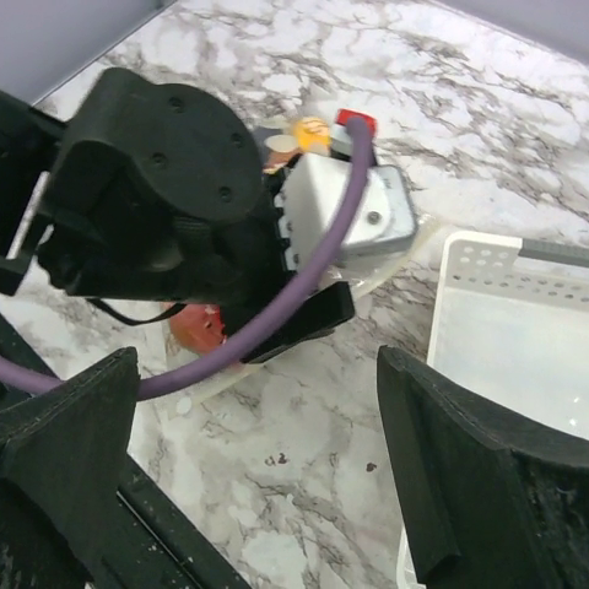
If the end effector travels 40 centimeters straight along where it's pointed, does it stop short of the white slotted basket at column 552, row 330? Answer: No
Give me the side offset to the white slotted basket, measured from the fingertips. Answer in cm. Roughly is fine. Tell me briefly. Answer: Looks like 27 centimeters right.
